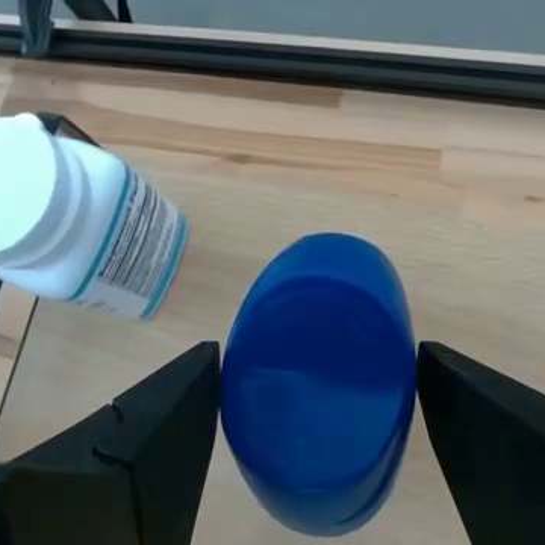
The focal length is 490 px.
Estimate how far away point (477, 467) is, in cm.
8.1
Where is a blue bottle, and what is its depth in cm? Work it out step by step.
Position in the image: (318, 383)
Edges: (221, 376), (414, 391)
Span in pixels = sqrt((414 - 221)^2 + (391 - 376)^2) = 194 px
True span: about 3.7 cm
Distance = focal length * true span / span in pixels = 490 * 3.7 / 194 = 9.3 cm
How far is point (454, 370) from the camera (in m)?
0.088
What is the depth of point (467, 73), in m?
0.326
